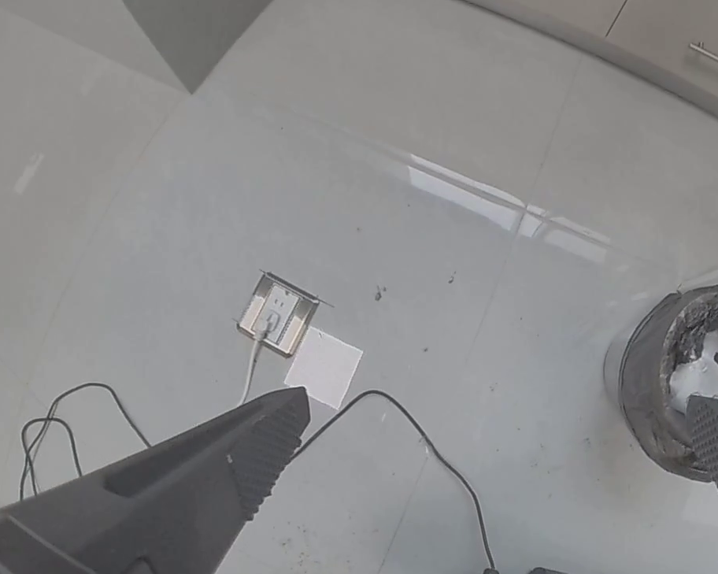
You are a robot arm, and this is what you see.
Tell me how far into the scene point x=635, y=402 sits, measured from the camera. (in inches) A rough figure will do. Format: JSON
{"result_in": 19}
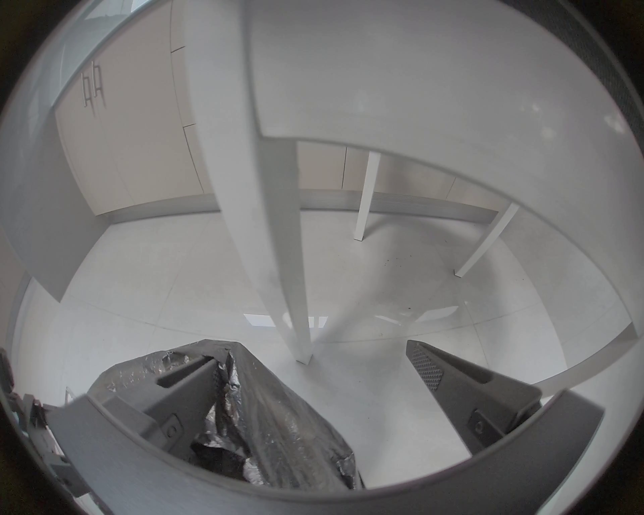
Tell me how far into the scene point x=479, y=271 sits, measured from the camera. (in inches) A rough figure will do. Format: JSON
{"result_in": 18}
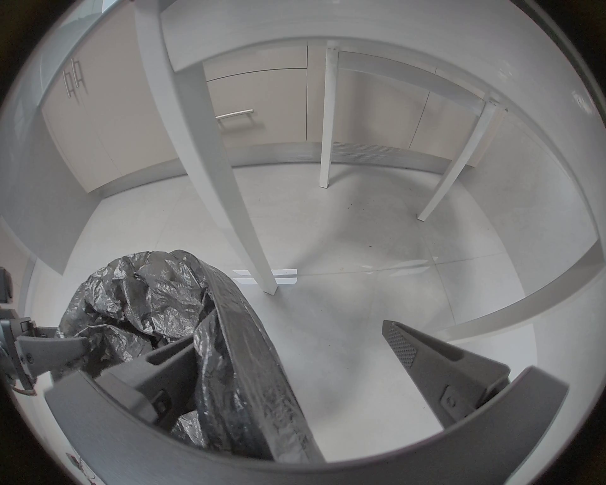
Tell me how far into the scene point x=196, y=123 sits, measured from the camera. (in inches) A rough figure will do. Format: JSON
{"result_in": 3}
